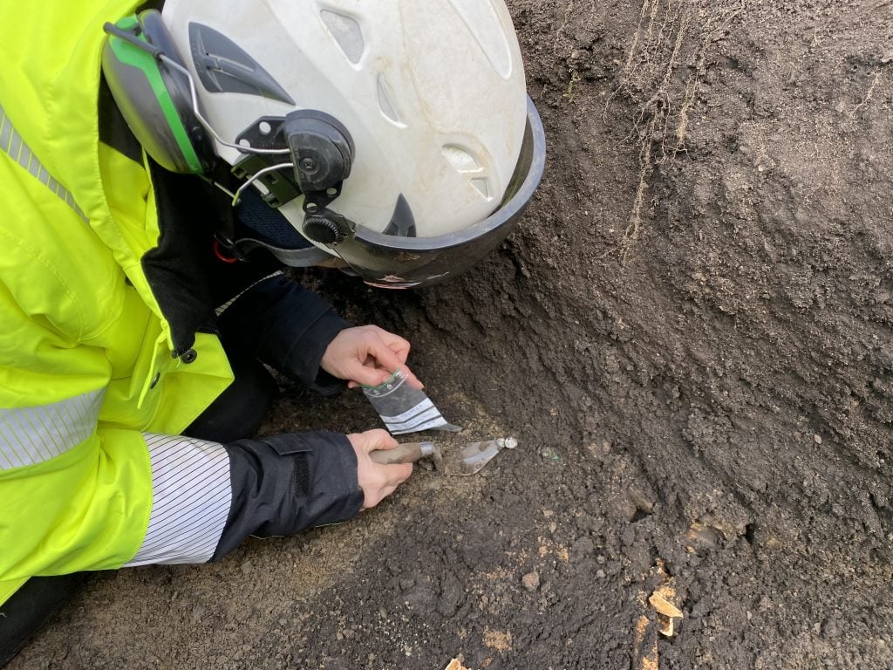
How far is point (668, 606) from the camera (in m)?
0.676
